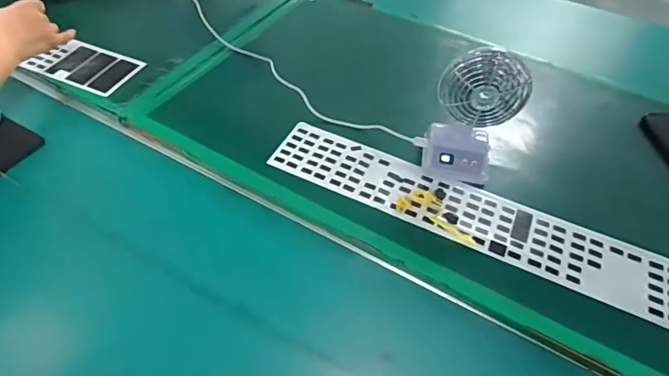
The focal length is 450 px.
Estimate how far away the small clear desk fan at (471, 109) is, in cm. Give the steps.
Edges: (495, 48), (459, 182)
True size ~ 16.4 cm
Size in the image = sqrt((495 - 459)**2 + (182 - 48)**2) = 139 px
Depth = focal length * true size / size in the image = 450 * 16.4 / 139 = 53.1 cm
